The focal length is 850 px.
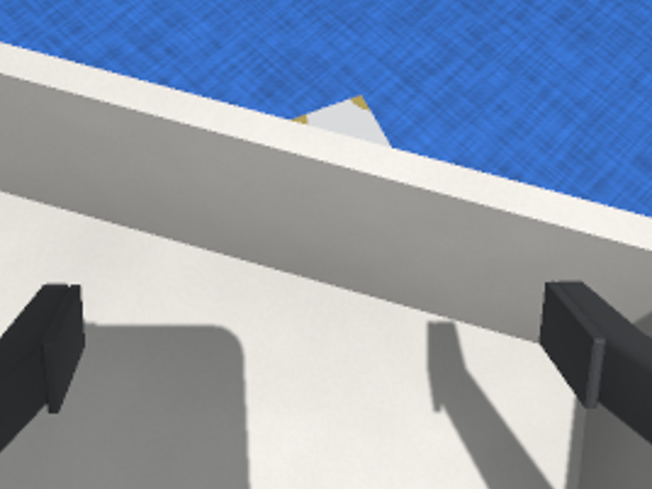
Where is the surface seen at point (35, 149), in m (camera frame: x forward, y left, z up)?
(0.181, 0.064, 0.021)

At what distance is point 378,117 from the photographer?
23.5 cm

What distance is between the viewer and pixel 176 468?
0.185 metres

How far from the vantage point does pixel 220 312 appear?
20.1 cm

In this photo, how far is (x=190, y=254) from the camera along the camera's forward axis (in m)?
0.206

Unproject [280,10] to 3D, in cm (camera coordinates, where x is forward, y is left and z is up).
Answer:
(24.6, 1.4, 6.9)

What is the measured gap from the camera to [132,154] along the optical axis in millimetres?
172

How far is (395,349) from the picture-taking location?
0.203 m

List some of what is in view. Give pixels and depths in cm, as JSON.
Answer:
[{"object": "bin", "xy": [215, 461], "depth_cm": 18.7}]

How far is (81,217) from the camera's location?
0.676ft

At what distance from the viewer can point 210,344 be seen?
0.649 feet
